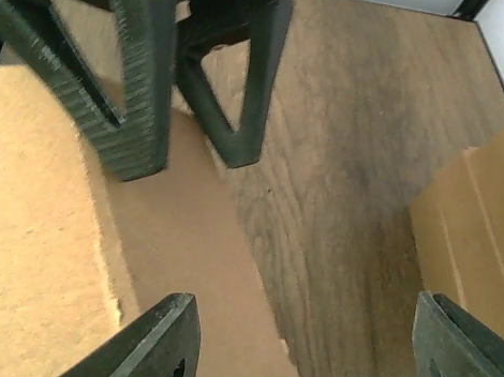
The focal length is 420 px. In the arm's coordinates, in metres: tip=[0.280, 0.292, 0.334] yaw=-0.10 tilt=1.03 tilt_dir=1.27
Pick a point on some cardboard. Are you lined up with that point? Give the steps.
Cardboard: at (70, 250)
Spot straight below the gripper: (260, 349)
Offset right in the picture: about -0.056 m
Offset up in the picture: about 0.015 m
Picture right, in the arm's axes = (cos(yaw), sin(yaw)) = (cos(-0.10), sin(-0.10)) = (0.995, -0.100)
Picture up, in the arm's axes = (-sin(yaw), cos(yaw)) = (0.100, 0.995)
Move = offset right * picture right + offset up * picture up = -0.056 * (0.995, -0.100) + 0.015 * (0.100, 0.995) = (-0.054, 0.021) m
Target = tip + move = (0.280, 0.292) + (-0.054, 0.021) = (0.226, 0.313) m
Length of the move = sqrt((-0.054)^2 + 0.021^2) = 0.058 m
Lined up (within 0.02 m)? 0.058 >= 0.02, so no
